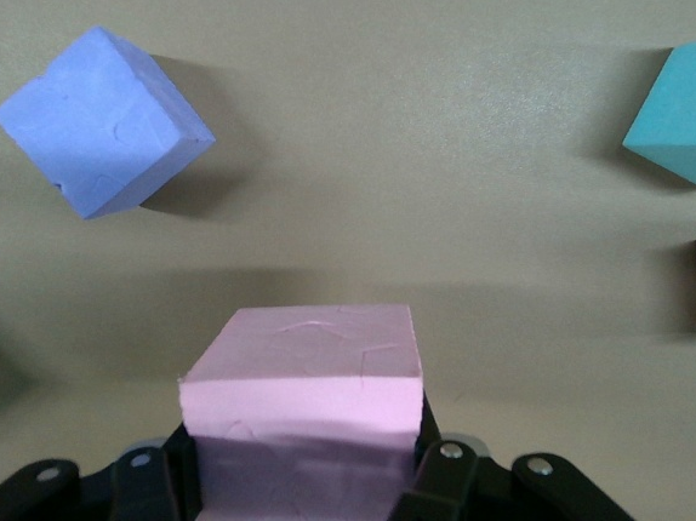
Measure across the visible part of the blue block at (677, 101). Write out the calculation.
True size ≈ 6.6 cm
Edge pixels: (677, 47), (677, 173)
Apparent size = 173 − 47 = 126 px
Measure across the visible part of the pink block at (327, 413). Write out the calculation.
True size ≈ 6.0 cm
Edge pixels: (183, 413), (421, 413)
Apparent size = 421 − 183 = 238 px
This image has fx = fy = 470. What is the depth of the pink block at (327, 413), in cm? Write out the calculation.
Distance = focal length × true size / apparent size = 470 × 6.0 / 238 = 11.8 cm
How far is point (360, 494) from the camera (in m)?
0.118
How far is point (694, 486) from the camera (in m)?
0.301
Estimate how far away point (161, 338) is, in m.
0.277
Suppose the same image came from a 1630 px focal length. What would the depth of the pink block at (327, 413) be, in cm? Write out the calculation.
Distance = focal length × true size / apparent size = 1630 × 6.0 / 238 = 41.1 cm
